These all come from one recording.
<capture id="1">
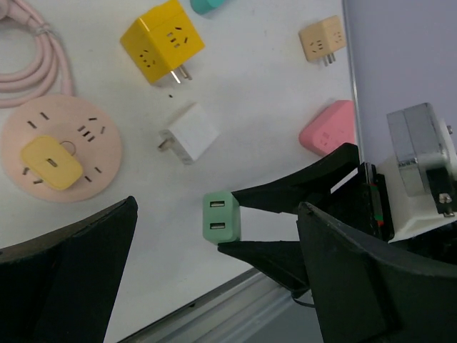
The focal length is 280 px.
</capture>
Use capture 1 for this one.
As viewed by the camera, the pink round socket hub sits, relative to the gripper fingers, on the left.
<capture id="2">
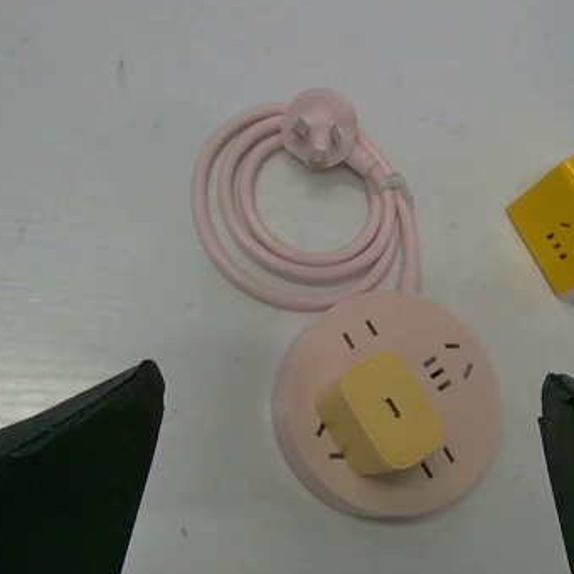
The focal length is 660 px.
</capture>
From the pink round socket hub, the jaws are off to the left as seen in the photo.
